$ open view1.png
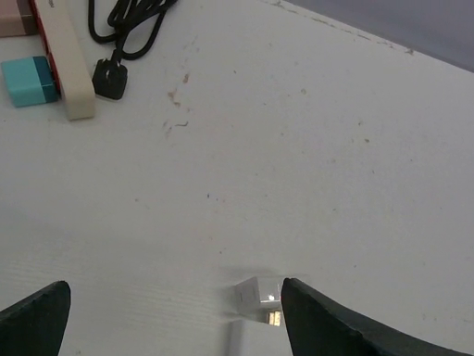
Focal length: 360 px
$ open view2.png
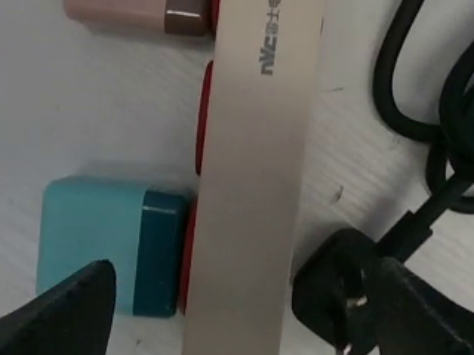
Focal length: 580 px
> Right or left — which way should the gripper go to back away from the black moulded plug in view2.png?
Left
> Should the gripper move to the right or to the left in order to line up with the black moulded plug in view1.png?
Left
